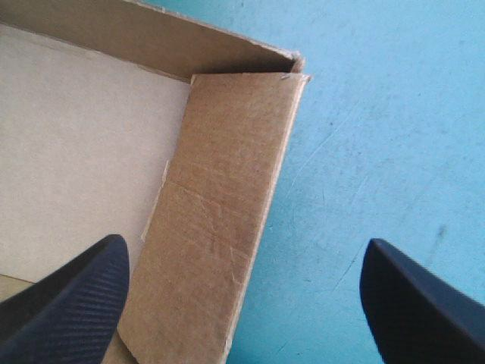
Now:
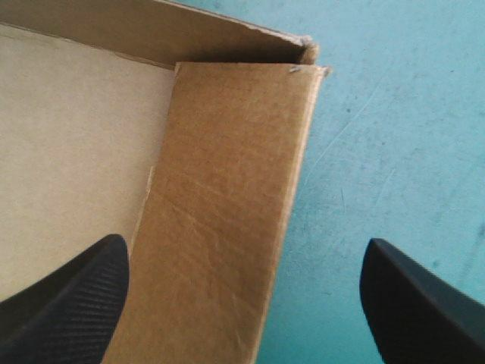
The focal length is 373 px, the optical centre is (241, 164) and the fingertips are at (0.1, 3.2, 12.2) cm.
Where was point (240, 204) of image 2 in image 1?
[239, 180]
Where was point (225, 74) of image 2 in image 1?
[232, 82]
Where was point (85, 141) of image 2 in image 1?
[108, 139]
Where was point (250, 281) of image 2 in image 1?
[244, 234]
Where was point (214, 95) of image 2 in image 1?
[222, 98]
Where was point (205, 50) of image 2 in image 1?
[216, 63]
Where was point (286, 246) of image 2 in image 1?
[274, 236]
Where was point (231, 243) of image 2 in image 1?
[231, 209]
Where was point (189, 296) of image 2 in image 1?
[195, 254]
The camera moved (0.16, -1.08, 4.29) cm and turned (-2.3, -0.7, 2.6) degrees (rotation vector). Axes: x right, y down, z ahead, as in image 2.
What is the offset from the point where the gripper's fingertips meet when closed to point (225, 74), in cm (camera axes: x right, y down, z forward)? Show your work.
Match in image 1: (232, 82)
Lens distortion: small
Corrected for the turn = (232, 82) rotated by (2.3, 0.7, -2.6) degrees = (232, 67)
Shift in x = 232 − 225 = 7 px, too small to triangulate
Depth ≈ 17.6 cm
Right of the camera = (x − centre x) × depth ÷ focal length = (225 − 241) × 17.6 ÷ 373 = -0.8 cm
Down from the camera = (y − centre y) × depth ÷ focal length = (74 − 164) × 17.6 ÷ 373 = -4.2 cm
Offset = (right, down, depth) − fingertips = (-0.8, -4.2, 17.6) − (0.1, 3.2, 12.2) = (-0.9, -7.4, 5.4) cm
Would the fingertips close on that exact spot? no
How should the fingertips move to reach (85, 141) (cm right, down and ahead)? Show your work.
Match in image 1: (108, 139)
Lens distortion: small
Corrected for the turn = (108, 139) rotated by (2.3, 0.7, -2.6) degrees = (111, 130)
Shift in x = 111 − 85 = 26 px
Pixels from centre = 111 − 241 = -130 px
Depth = (focal length × move right − pixels from centre × move ahead) ÷ shift = (373 × 0.16 − (-130) × 4.29) ÷ 26 = (59.68 − (-557.7)) ÷ 26 = 617.38 ÷ 26 = 23.7 cm
Right of the camera = (x − centre x) × depth ÷ focal length = (85 − 241) × 23.7 ÷ 373 = -9.9 cm
Down from the camera = (y − centre y) × depth ÷ focal length = (141 − 164) × 23.7 ÷ 373 = -1.5 cm
Offset = (right, down, depth) − fingertips = (-9.9, -1.5, 23.7) − (0.1, 3.2, 12.2) = (-10.0, -4.7, 11.5) cm
Would the fingertips close on that exact spot? no
